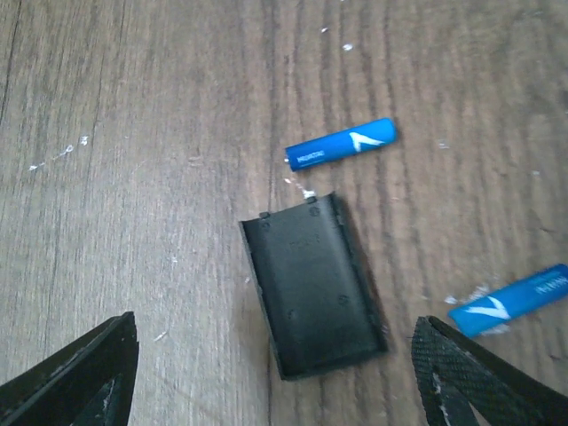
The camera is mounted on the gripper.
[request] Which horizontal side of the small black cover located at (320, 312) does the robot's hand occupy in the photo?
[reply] Left.
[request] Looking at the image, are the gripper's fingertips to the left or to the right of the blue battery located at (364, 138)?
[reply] Left.
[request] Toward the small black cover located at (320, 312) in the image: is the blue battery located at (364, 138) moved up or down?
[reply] Down.
